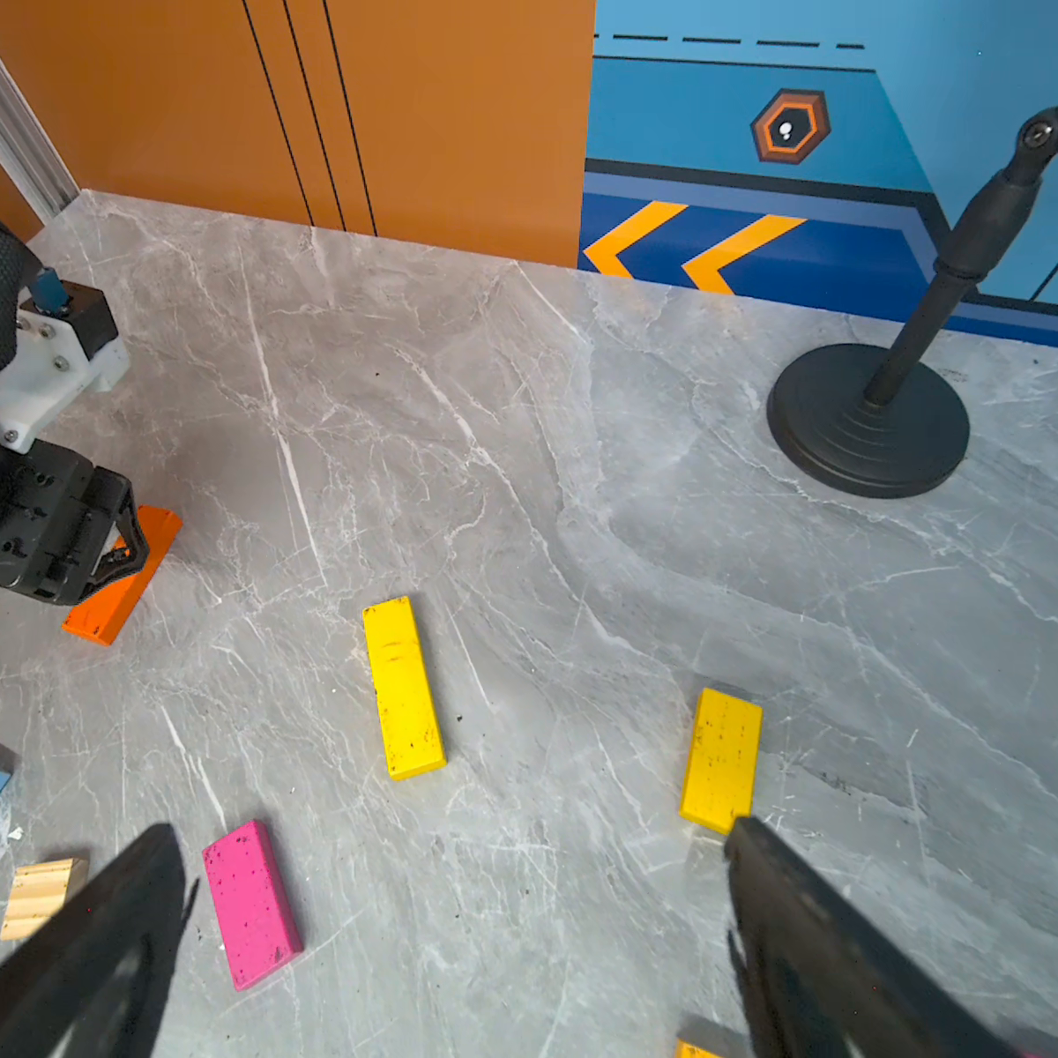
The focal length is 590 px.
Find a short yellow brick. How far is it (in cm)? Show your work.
Position in the image: (721, 759)
Edges: (689, 757), (756, 768)
Span in the image = sqrt((756 - 689)^2 + (768 - 757)^2) = 68 px
Real span ≈ 3.2 cm
Depth = focal length * real span / span in the image = 590 * 3.2 / 68 = 27.8 cm
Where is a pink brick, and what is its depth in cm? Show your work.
Position in the image: (253, 904)
Edges: (217, 915), (286, 893)
Span in the image = sqrt((286 - 217)^2 + (915 - 893)^2) = 72 px
Real span ≈ 3.3 cm
Depth = focal length * real span / span in the image = 590 * 3.3 / 72 = 27.0 cm
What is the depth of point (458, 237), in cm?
55.5
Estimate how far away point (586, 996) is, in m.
0.261
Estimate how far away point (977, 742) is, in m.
0.295
